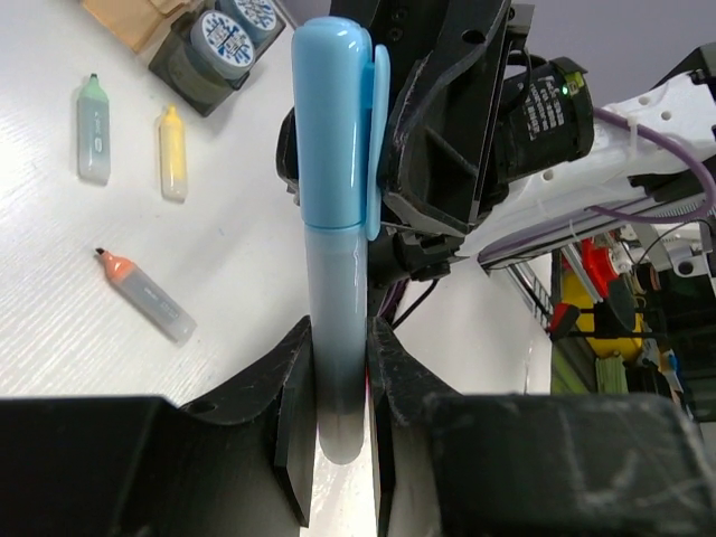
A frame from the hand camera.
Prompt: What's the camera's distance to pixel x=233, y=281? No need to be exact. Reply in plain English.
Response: The distance between the lens and pixel x=233, y=281 is 44 centimetres.

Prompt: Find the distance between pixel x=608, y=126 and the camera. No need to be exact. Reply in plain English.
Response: The distance from the camera to pixel x=608, y=126 is 33 centimetres.

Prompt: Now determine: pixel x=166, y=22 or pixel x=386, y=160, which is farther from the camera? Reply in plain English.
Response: Comparing pixel x=166, y=22 with pixel x=386, y=160, the object at greater depth is pixel x=166, y=22.

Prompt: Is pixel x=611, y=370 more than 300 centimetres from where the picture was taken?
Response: Yep.

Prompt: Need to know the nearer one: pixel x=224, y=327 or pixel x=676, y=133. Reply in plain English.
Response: Between pixel x=224, y=327 and pixel x=676, y=133, the lens is nearest to pixel x=676, y=133.

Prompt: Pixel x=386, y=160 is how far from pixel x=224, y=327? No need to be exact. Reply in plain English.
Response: The distance separating pixel x=224, y=327 and pixel x=386, y=160 is roughly 35 centimetres.

